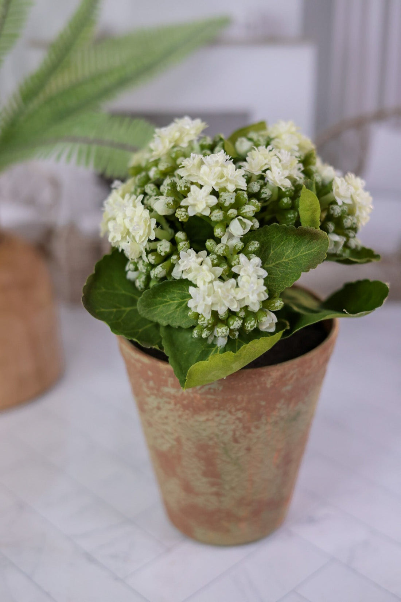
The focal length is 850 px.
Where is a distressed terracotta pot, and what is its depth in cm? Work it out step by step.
Pixel: (228, 441)
Edges: (172, 523), (329, 320)
Span in pixels = sqrt((329 - 172)**2 + (523 - 320)**2) = 257 px
Real span ~ 14.6 cm
Distance = focal length * real span / span in pixels = 850 * 14.6 / 257 = 48.3 cm
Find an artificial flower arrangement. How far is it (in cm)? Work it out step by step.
Pixel: (227, 247)
Edges: (88, 309), (362, 184)
Span in pixels = sqrt((362 - 88)**2 + (309 - 184)**2) = 301 px
Real span ~ 16.0 cm
Distance = focal length * real span / span in pixels = 850 * 16.0 / 301 = 45.2 cm
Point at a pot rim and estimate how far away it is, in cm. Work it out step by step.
Pixel: (326, 341)
Edges: (131, 350), (335, 338)
Span in pixels = sqrt((335 - 131)**2 + (350 - 338)**2) = 204 px
Real span ~ 11.8 cm
Distance = focal length * real span / span in pixels = 850 * 11.8 / 204 = 49.2 cm
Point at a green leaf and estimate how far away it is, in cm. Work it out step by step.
Pixel: (212, 356)
Edges: (169, 360), (278, 339)
Span in pixels = sqrt((278 - 169)**2 + (360 - 339)**2) = 111 px
Real span ~ 5.8 cm
Distance = focal length * real span / span in pixels = 850 * 5.8 / 111 = 44.4 cm
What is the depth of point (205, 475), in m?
0.493
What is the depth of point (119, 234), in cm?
44.8
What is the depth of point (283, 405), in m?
0.472
